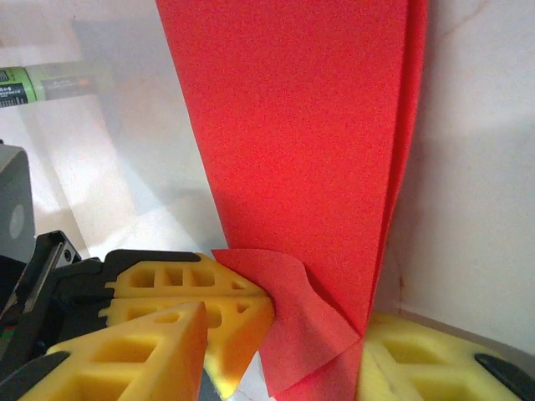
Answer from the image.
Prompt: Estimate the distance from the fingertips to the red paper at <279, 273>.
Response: ~2.1 centimetres

